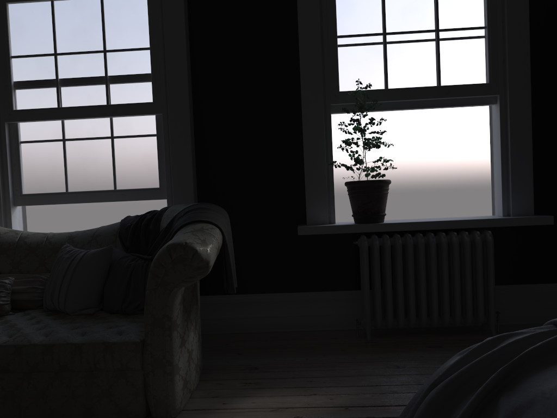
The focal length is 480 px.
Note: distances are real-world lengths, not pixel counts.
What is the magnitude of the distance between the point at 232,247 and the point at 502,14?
114 inches

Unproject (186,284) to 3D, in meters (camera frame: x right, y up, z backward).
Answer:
(-0.48, -0.35, -2.52)

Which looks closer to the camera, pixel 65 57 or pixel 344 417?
pixel 344 417

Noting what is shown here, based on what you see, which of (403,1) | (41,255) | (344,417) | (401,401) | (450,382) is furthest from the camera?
(403,1)

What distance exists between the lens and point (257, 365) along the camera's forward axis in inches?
131

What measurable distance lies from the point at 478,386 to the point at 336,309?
264 cm

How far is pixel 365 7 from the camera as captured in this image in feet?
13.0

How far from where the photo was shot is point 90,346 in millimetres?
2564

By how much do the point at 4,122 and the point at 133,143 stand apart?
3.63ft

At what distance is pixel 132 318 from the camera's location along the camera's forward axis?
9.65 ft

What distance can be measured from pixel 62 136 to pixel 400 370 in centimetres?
333

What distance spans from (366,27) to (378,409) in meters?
2.95

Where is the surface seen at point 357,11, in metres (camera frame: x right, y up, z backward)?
(0.65, 1.70, -3.96)

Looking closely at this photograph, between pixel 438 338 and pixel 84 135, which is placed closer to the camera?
pixel 438 338

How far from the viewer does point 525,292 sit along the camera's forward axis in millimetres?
4048

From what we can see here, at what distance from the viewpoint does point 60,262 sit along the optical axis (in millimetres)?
3291

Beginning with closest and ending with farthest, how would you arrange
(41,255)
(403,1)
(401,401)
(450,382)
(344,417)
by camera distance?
1. (450,382)
2. (344,417)
3. (401,401)
4. (41,255)
5. (403,1)

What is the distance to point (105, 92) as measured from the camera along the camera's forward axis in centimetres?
409

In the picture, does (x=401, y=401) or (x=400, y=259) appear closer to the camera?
(x=401, y=401)

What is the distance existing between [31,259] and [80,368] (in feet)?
4.37

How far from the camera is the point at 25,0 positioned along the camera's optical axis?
4074mm

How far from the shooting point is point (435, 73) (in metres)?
3.95

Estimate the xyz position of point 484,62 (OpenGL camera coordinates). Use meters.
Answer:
(1.68, 1.27, -3.93)
